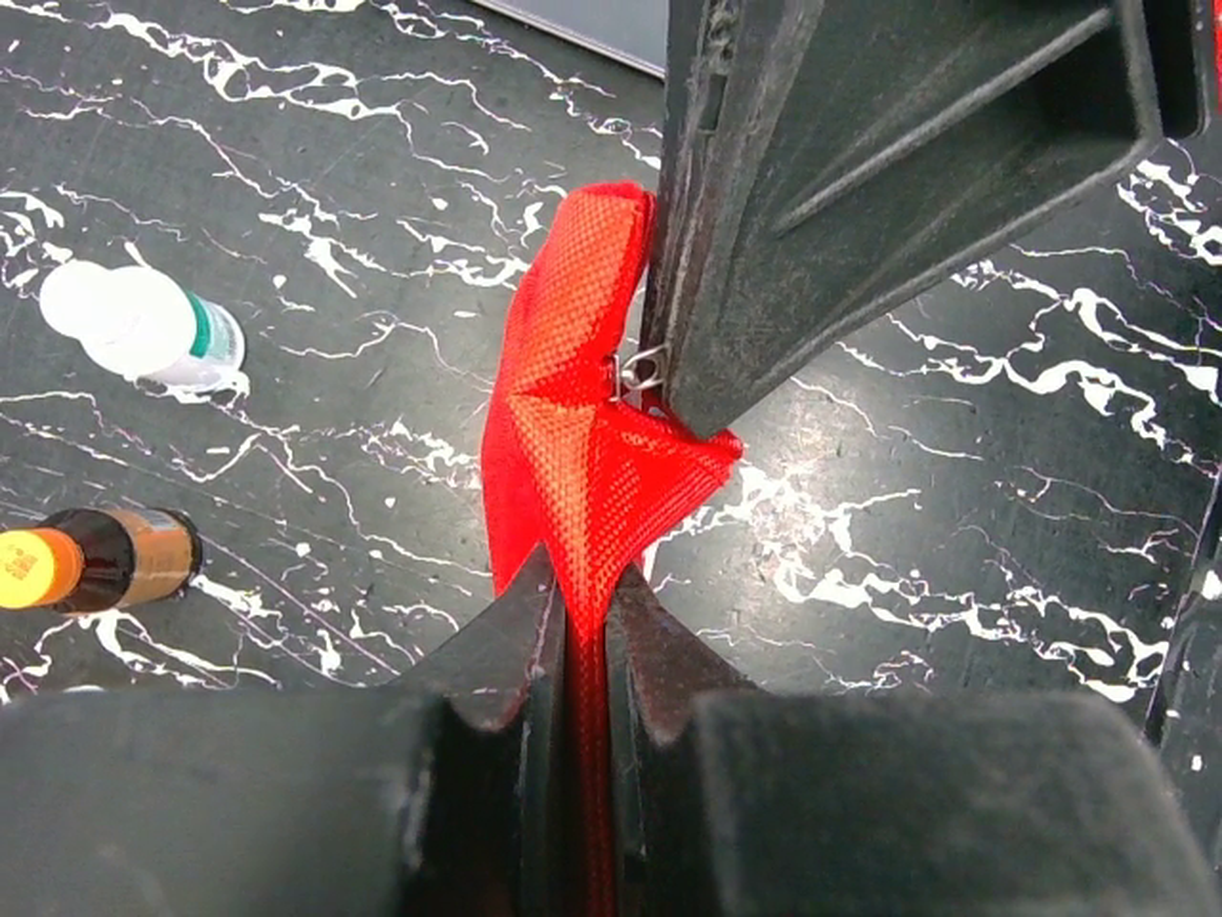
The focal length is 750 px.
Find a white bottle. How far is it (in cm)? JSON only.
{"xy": [146, 329], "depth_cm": 29.8}
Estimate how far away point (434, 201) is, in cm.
38.5
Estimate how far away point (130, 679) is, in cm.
36.2
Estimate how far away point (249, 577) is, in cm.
36.9
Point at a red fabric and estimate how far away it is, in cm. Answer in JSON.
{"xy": [592, 476], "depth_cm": 10.6}
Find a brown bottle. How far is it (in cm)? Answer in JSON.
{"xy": [90, 558], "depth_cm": 29.0}
